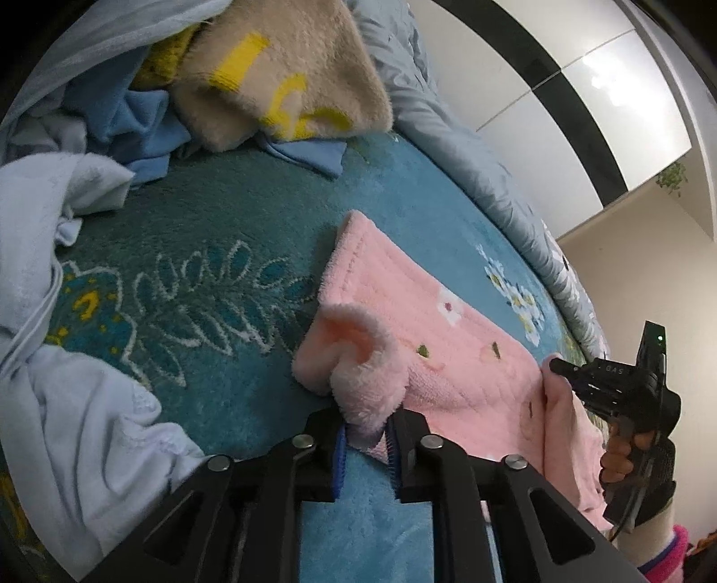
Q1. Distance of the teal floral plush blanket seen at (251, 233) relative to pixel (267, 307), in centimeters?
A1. about 4.6 cm

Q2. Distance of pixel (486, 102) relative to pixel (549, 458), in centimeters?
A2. about 177.6 cm

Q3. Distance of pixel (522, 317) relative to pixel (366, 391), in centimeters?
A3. about 38.2 cm

